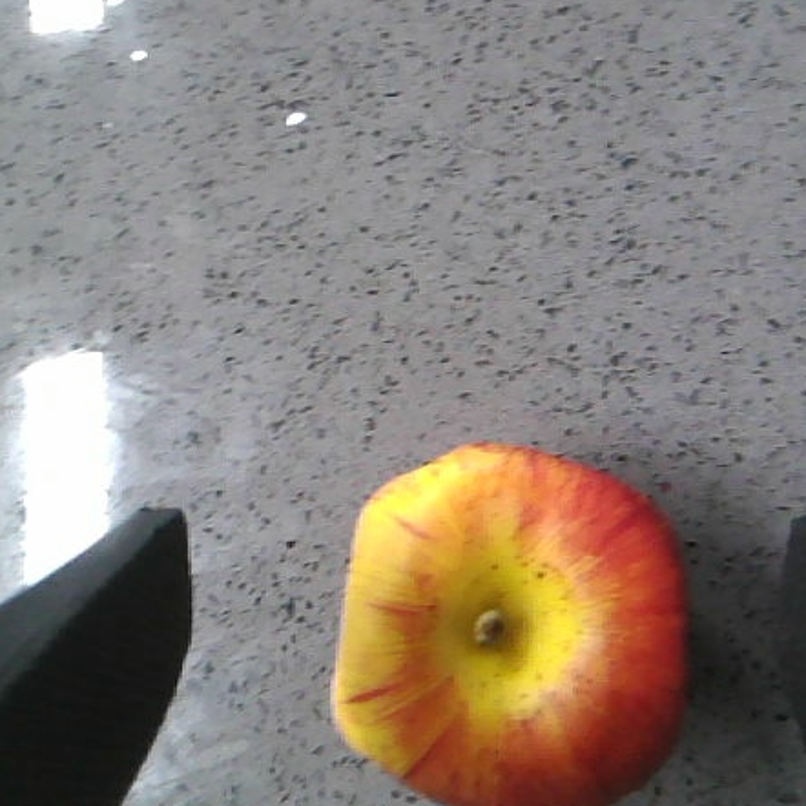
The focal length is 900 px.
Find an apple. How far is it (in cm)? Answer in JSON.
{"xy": [513, 673], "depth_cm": 15.2}
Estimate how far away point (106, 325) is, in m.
0.24
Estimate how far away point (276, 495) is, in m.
0.22
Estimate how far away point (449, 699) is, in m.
0.15
